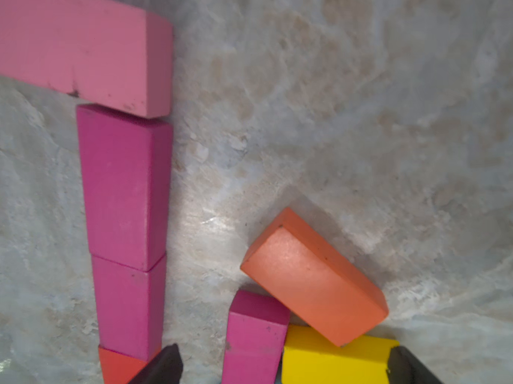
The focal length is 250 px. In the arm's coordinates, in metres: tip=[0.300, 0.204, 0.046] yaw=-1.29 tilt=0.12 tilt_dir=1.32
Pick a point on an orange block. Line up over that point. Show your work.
Orange block: at (314, 279)
Going straight down, the gripper lands at: (295, 317)
Offset right in the image ≈ 0.008 m
Offset up in the image ≈ 0.021 m
Image right, in the arm's axes = (cos(yaw), sin(yaw)) = (cos(-1.29), sin(-1.29)) = (0.277, -0.961)
Image up, in the arm's axes = (-sin(yaw), cos(yaw)) = (0.961, 0.277)
Move = offset right × image right + offset up × image up = 0.008 × (0.277, -0.961) + 0.021 × (0.961, 0.277) = (0.022, -0.002) m
Target = tip + move = (0.300, 0.204) + (0.022, -0.002) = (0.322, 0.202) m
Length of the move = √(0.022² + (-0.002)²) = 0.022 m
Lined up before the move (within 0.02 m)? 0.022 ≥ 0.02, so no
